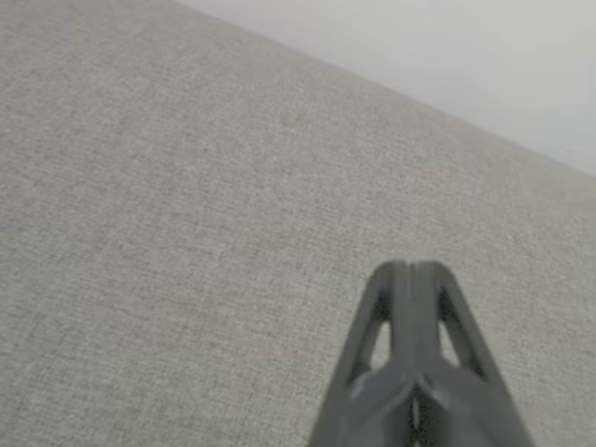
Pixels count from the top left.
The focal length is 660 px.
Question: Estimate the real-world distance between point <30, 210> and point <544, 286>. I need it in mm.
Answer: roughly 231 mm

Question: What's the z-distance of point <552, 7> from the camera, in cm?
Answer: Depth: 58.0 cm.

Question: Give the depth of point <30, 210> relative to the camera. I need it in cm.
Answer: Roughly 26.8 cm from the viewpoint.

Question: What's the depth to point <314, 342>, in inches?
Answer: Close to 10.0 in.

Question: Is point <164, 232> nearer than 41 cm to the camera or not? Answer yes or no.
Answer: yes

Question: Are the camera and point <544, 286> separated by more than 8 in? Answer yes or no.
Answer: yes

